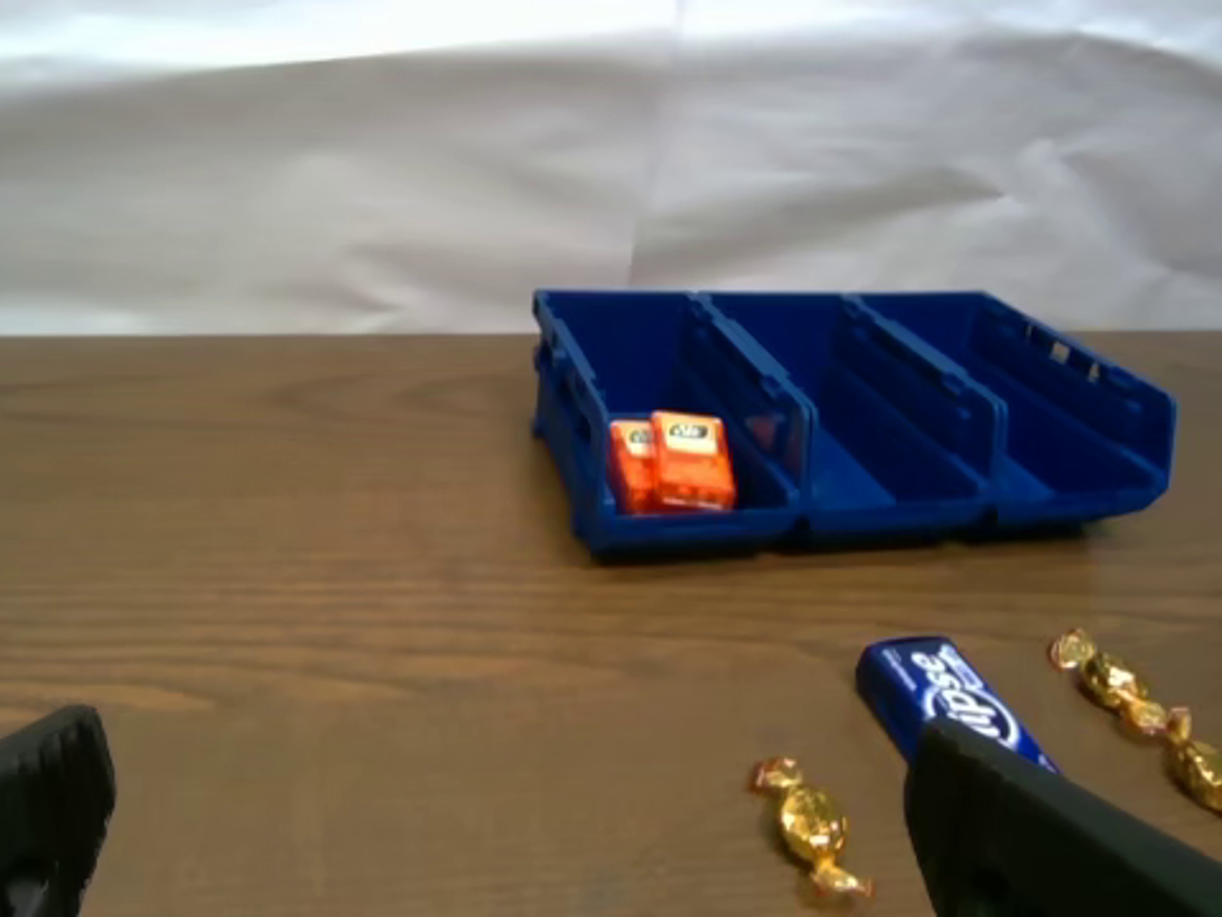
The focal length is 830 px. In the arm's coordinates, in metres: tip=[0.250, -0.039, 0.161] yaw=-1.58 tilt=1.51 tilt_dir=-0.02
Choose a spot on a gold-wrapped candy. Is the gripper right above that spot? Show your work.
Gold-wrapped candy: at (1213, 775)
Spot straight below the gripper: below the image
Error right in the image ≈ 0.263 m
Error up in the image ≈ 0.148 m
Image right, in the arm's axes = (cos(yaw), sin(yaw)) = (cos(-1.58), sin(-1.58)) = (-0.009, -1.000)
Image up, in the arm's axes = (-sin(yaw), cos(yaw)) = (1.000, -0.009)
Move = error right × image right + error up × image up = 0.263 × (-0.009, -1.000) + 0.148 × (1.000, -0.009) = (0.146, -0.264) m
New position = tip + move = (0.250, -0.039) + (0.146, -0.264) = (0.396, -0.303) m
Distance to move = √(0.146² + (-0.264)²) = 0.302 m
Lined up (within 0.02 m)? 0.302 ≥ 0.02, so no
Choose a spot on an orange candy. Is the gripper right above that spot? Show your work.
Orange candy: at (693, 449)
Spot straight below the gripper: below the image
Error right in the image ≈ 0.088 m
Error up in the image ≈ 0.289 m
Image right, in the arm's axes = (cos(yaw), sin(yaw)) = (cos(-1.58), sin(-1.58)) = (-0.009, -1.000)
Image up, in the arm's axes = (-sin(yaw), cos(yaw)) = (1.000, -0.009)
Move = error right × image right + error up × image up = 0.088 × (-0.009, -1.000) + 0.289 × (1.000, -0.009) = (0.288, -0.091) m
New position = tip + move = (0.250, -0.039) + (0.288, -0.091) = (0.538, -0.130) m
Distance to move = √(0.288² + (-0.091)²) = 0.302 m
Lined up (within 0.02 m)? 0.302 ≥ 0.02, so no
